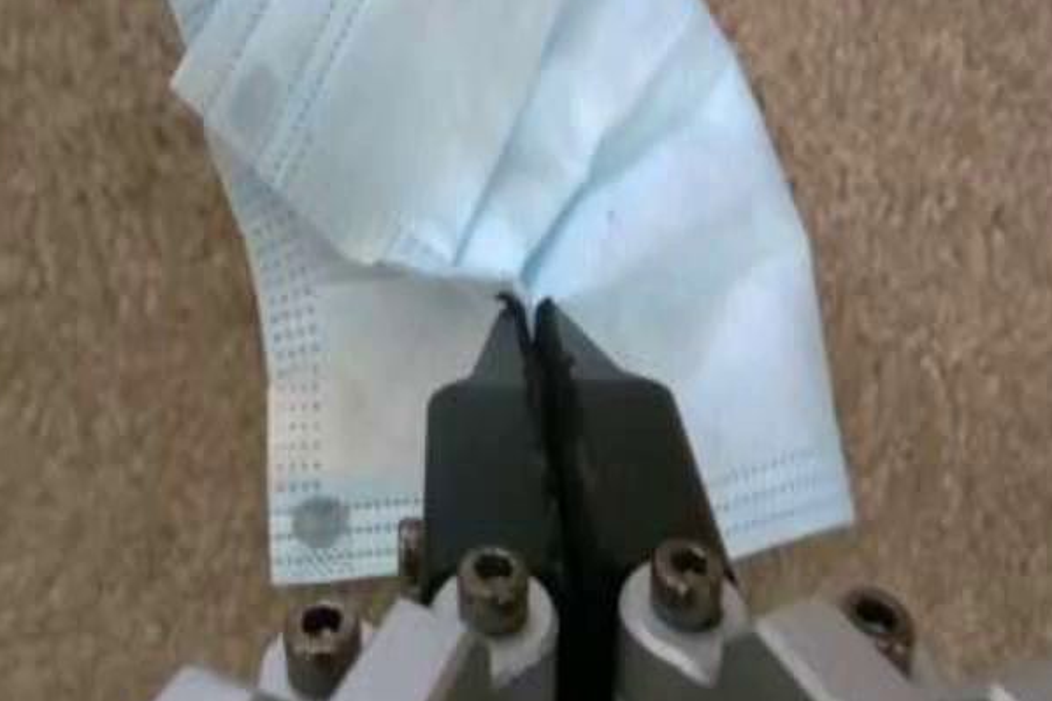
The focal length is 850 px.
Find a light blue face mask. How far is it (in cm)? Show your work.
Pixel: (459, 72)
Edges: (235, 210), (751, 93)
Span in pixels = √((751 − 235)² + (210 − 93)²) = 529 px
Physical span ≈ 9.5 cm
Depth = focal length × physical span / span in pixels = 850 × 9.5 / 529 = 15.3 cm
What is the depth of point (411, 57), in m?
0.151
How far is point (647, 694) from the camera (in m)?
0.091
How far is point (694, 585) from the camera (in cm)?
9.1
